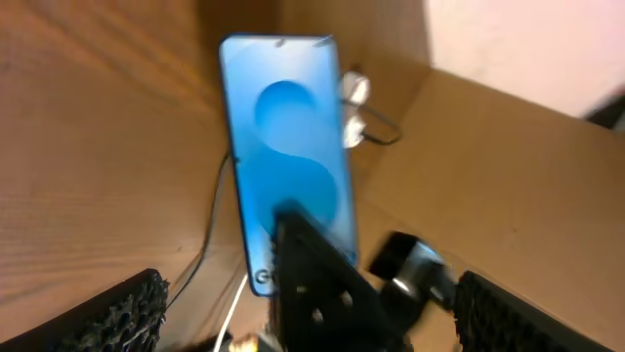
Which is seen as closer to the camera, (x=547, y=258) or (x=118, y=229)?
(x=118, y=229)

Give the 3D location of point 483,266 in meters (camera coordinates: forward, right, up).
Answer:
(0.749, 0.402, -0.213)

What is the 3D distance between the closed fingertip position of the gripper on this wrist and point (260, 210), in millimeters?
106

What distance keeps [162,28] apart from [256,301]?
57.6 centimetres

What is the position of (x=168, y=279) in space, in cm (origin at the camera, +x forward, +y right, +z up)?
(38.7, -17.9, -12.6)

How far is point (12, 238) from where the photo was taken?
0.719 feet

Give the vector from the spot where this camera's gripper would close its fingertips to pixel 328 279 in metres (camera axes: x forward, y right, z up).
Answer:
(0.094, 0.009, -0.027)

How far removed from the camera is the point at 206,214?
0.384 metres

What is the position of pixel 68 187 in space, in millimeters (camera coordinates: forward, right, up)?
(232, -182, -8)

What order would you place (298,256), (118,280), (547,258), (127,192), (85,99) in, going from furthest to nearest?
(547,258), (118,280), (127,192), (85,99), (298,256)

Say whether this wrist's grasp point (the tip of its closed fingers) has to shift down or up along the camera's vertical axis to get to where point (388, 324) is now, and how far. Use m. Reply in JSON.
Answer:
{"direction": "down", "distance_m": 0.054}

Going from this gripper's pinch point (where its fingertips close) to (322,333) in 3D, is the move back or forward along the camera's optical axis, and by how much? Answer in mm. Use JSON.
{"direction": "forward", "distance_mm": 83}

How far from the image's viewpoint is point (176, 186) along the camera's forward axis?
1.051 ft

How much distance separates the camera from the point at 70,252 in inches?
10.28

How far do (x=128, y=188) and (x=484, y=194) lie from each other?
75.8cm

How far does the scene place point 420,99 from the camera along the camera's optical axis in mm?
859

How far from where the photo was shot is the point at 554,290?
685mm

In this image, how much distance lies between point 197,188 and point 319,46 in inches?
8.74

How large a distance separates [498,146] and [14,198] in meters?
0.859

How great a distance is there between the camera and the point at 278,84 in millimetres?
191

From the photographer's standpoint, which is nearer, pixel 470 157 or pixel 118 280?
pixel 118 280

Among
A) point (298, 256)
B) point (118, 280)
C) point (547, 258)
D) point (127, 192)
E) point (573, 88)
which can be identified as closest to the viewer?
point (298, 256)

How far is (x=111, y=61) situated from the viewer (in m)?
0.213

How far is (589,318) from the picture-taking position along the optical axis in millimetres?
655

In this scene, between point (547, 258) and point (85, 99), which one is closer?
point (85, 99)

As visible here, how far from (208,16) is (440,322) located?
2.658 feet

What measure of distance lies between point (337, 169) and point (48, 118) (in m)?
0.187
